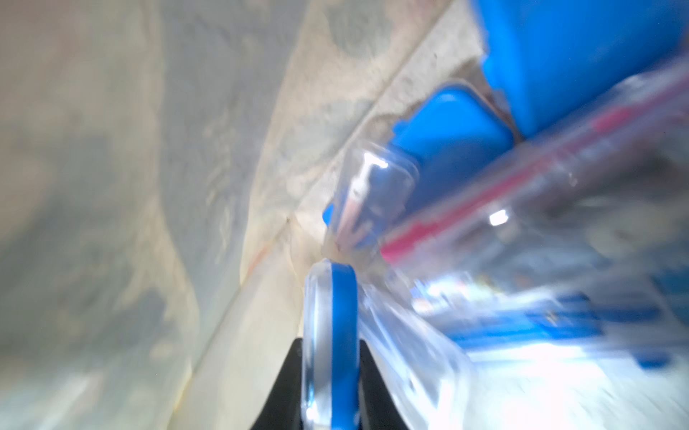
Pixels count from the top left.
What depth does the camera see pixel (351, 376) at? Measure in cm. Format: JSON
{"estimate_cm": 7.1}

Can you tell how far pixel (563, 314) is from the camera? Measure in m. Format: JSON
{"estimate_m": 0.108}

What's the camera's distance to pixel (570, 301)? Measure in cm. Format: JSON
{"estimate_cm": 10.5}

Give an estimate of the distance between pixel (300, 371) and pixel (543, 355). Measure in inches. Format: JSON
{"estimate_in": 4.8}

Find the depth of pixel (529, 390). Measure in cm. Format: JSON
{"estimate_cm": 12.6}

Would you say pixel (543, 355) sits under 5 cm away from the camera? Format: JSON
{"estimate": false}

